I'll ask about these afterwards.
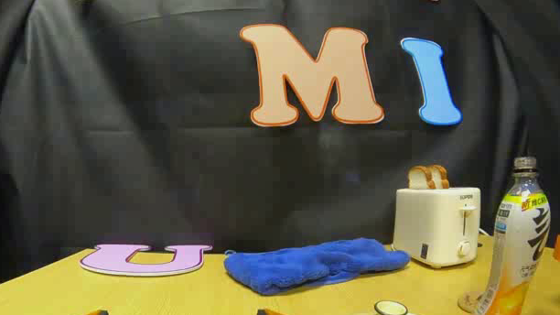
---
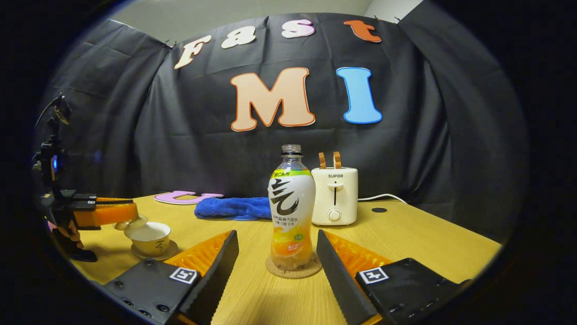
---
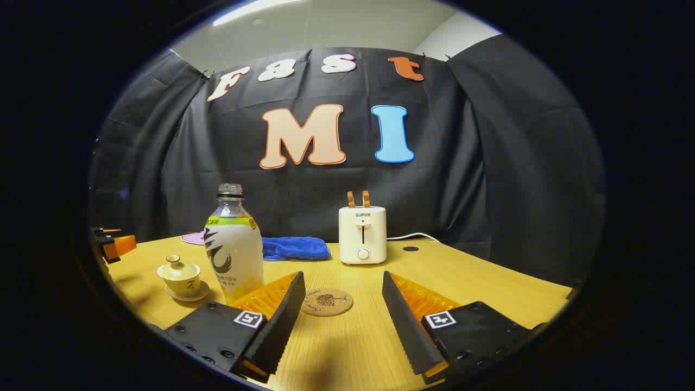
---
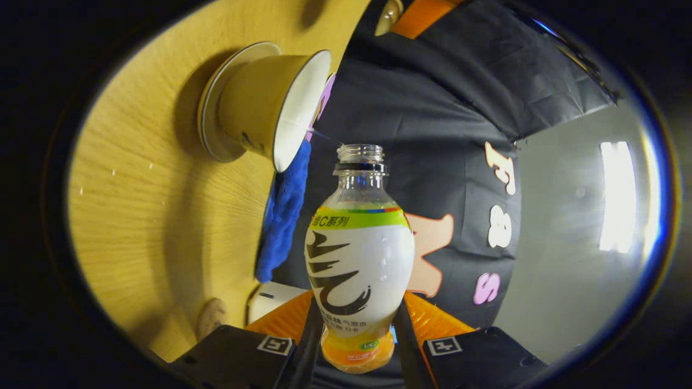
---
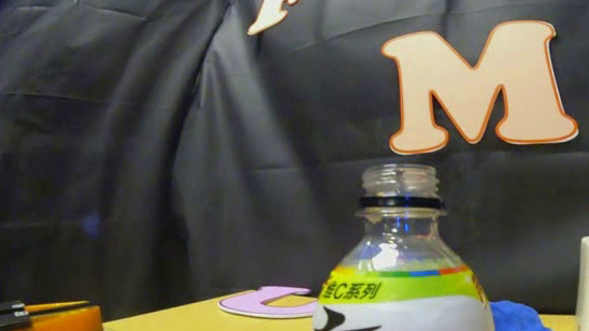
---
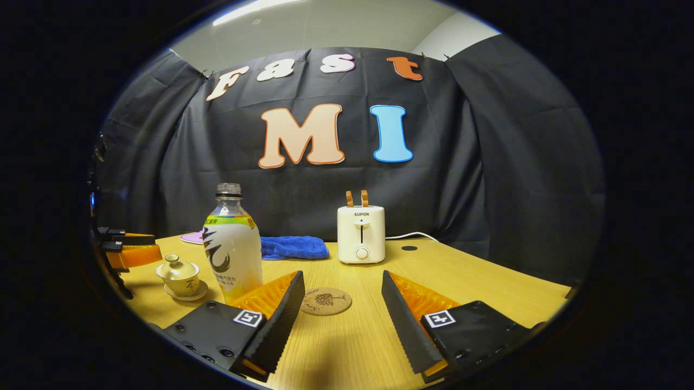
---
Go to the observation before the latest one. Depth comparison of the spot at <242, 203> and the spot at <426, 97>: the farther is the spot at <242, 203>.
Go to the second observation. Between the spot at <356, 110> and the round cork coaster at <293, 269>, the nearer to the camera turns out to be the round cork coaster at <293, 269>.
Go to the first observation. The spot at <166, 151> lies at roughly 0.723m from the camera.
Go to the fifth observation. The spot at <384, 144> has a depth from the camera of 0.794m.
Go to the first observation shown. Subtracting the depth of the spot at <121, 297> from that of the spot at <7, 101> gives 0.228m.
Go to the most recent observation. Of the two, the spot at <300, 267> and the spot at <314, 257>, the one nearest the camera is the spot at <300, 267>.
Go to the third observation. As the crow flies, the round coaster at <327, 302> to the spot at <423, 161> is 0.760m.
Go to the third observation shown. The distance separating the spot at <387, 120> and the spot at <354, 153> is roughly 0.258m.
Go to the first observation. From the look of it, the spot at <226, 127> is 0.747m from the camera.
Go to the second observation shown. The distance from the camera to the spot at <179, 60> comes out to 0.824m.
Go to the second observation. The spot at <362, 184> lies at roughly 0.716m from the camera.
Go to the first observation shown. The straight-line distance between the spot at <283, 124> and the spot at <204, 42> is 0.345m.
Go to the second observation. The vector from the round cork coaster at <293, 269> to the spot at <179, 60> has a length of 1.469m.
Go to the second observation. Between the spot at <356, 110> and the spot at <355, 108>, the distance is 0.013m.
